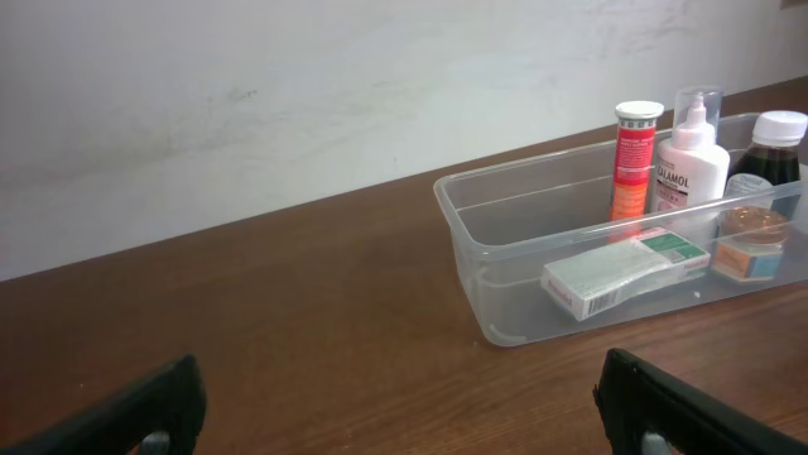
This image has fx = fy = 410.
Prompt: Quick one: lateral offset from the jaws to the small jar, in cm? Use a full sentence.
Response: The lateral offset of the small jar from the gripper fingertips is 24.9 centimetres to the right.

Prompt: How far do I shift left or right to line up with the container near [525, 207], in cm? Use a full sentence.
Response: Laterally, the container near [525, 207] lies away from the gripper tips by 11.7 centimetres to the right.

Prompt: 60 centimetres forward along the gripper axis — would that still leave it short of the container near [525, 207]?
Response: Nope.

Prompt: Distance from the jaw tips to the small jar along the approach axis, in cm? Use a full sentence.
Response: The forward offset of the small jar from the gripper's fingertips along the gripper's axis is 19.2 centimetres.

